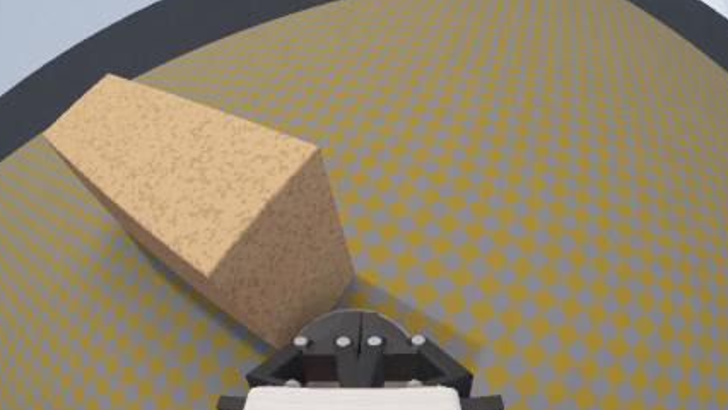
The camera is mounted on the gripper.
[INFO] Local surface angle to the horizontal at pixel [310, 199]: 90 degrees
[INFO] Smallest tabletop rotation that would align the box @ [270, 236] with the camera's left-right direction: 33 degrees
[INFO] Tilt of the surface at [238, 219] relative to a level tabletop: 1 degree
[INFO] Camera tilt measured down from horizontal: 53 degrees
